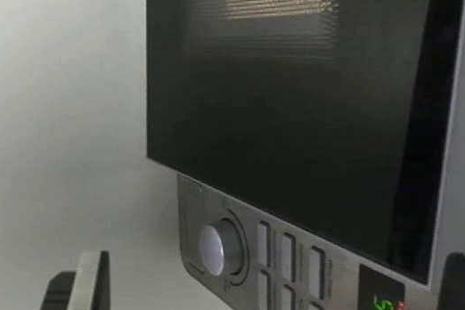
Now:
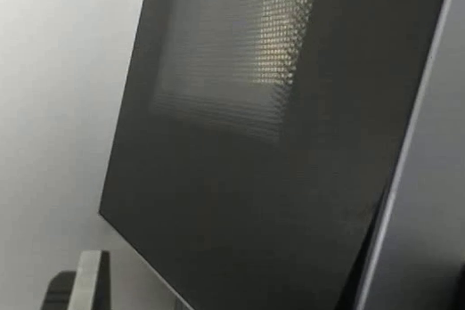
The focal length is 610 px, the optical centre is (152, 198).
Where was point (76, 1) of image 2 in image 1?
out of view
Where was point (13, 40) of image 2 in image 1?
out of view
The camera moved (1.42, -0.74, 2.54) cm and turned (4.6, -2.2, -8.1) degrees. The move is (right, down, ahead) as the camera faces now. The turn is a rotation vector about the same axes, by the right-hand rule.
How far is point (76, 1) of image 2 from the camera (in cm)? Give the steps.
Match in image 1: out of view, so can't triangulate
Depth ≈ 34.9 cm
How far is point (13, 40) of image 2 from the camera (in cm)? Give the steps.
Match in image 1: out of view, so can't triangulate
Depth ≈ 34.4 cm
